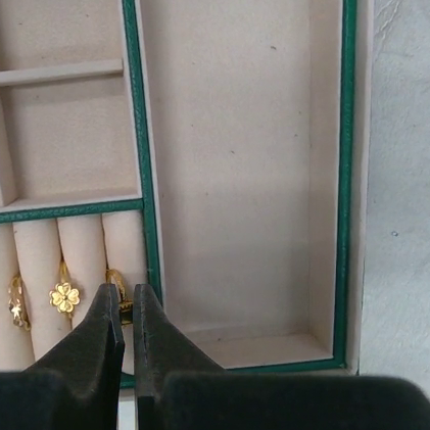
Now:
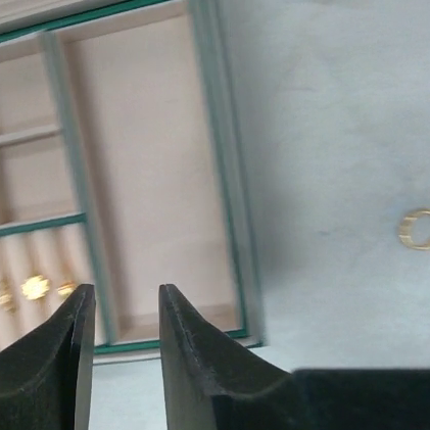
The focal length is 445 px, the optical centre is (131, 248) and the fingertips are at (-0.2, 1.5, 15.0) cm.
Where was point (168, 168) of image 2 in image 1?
[258, 140]
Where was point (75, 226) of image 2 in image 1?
[129, 213]
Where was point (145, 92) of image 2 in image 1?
[241, 30]
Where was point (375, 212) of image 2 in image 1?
out of view
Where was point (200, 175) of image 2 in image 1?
[298, 153]
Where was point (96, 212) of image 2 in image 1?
[157, 195]
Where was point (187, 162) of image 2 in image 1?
[283, 135]
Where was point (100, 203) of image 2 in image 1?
[163, 182]
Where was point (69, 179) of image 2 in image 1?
[127, 144]
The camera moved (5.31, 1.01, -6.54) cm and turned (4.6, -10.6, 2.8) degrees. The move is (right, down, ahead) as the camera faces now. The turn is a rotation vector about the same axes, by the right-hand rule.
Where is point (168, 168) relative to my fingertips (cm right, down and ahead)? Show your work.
Match in image 1: (258, 140)
Lens distortion: small
Without the rotation = (258, 140) rotated by (-4.6, 10.6, -2.8) degrees = (345, 162)
Disparity in x = 345 - 168 = 177 px
Pixels from centre = 345 - 131 = 214 px
Depth = (focal length * move right - pixels from centre * move ahead) / disparity = (445 * 5.31 - 214 * (-6.54)) / 177 = (2362.95 - (-1399.56)) / 177 = 3762.51 / 177 = 21.3 cm
Right of the camera = (x - centre x) * depth / focal length = (168 - 131) * 21.3 / 445 = 1.8 cm
Down from the camera = (y - centre y) * depth / focal length = (168 - 248) * 21.3 / 445 = -3.8 cm
Offset = (right, down, depth) - fingertips = (1.8, -3.8, 21.3) - (-0.2, 1.5, 15.0) = (2.0, -5.3, 6.3) cm
Would the fingertips close on that exact spot? no
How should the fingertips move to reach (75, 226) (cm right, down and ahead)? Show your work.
Match in image 1: (129, 213)
Lens distortion: small
Without the rotation = (129, 213) rotated by (-4.6, 10.6, -2.8) degrees = (211, 247)
Disparity in x = 211 - 75 = 136 px
Pixels from centre = 211 - 131 = 80 px
Depth = (focal length * move right - pixels from centre * move ahead) / disparity = (445 * 5.31 - 80 * (-6.54)) / 136 = (2362.95 - (-523.2)) / 136 = 2886.15 / 136 = 21.2 cm
Right of the camera = (x - centre x) * depth / focal length = (75 - 131) * 21.2 / 445 = -2.7 cm
Down from the camera = (y - centre y) * depth / focal length = (226 - 248) * 21.2 / 445 = -1.0 cm
Offset = (right, down, depth) - fingertips = (-2.7, -1.0, 21.2) - (-0.2, 1.5, 15.0) = (-2.5, -2.5, 6.2) cm
Would the fingertips close on that exact spot? no
